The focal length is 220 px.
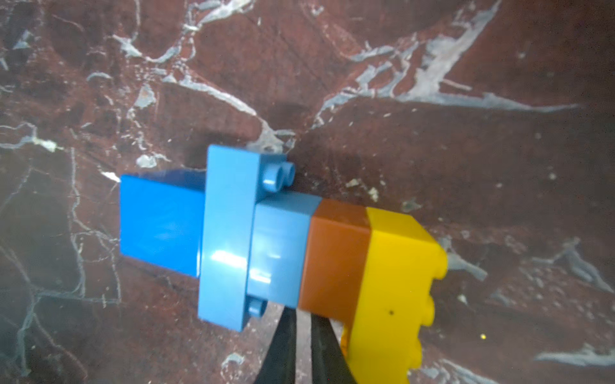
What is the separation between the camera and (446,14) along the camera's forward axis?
80 millimetres

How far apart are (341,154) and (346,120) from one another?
13 mm

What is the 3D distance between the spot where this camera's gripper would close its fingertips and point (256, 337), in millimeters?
43

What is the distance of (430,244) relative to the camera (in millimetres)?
63

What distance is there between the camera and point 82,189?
13.3 centimetres

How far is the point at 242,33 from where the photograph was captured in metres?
0.098

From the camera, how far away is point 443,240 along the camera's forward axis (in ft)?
0.298

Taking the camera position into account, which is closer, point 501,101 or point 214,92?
point 501,101

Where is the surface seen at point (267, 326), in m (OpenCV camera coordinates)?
(-0.019, 0.069, 0.115)

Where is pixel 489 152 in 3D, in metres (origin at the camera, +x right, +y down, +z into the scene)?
(0.072, -0.013, 0.083)

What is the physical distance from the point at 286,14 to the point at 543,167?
11.6 centimetres

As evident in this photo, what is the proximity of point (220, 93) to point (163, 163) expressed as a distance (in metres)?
0.048

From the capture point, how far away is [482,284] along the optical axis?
0.294 ft

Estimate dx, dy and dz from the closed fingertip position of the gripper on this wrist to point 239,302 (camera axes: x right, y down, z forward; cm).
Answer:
(-2.4, -1.2, -1.7)

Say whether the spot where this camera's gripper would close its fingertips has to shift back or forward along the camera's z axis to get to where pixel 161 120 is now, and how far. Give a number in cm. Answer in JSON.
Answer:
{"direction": "forward", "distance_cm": 1.9}

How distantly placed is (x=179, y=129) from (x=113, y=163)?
5.0 cm

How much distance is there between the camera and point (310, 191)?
101 millimetres

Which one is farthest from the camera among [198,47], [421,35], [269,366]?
[198,47]

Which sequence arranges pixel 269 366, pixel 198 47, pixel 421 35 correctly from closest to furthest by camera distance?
pixel 269 366
pixel 421 35
pixel 198 47

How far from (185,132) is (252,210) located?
2.69 inches

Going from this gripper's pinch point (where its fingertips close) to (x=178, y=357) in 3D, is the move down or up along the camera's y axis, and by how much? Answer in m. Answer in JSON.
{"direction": "down", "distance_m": 0.046}

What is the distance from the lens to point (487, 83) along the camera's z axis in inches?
3.17

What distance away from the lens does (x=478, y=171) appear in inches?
3.33

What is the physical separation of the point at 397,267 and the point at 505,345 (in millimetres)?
74

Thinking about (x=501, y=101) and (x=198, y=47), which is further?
(x=198, y=47)

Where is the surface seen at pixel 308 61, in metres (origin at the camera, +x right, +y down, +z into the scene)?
(0.003, -0.051, 0.094)
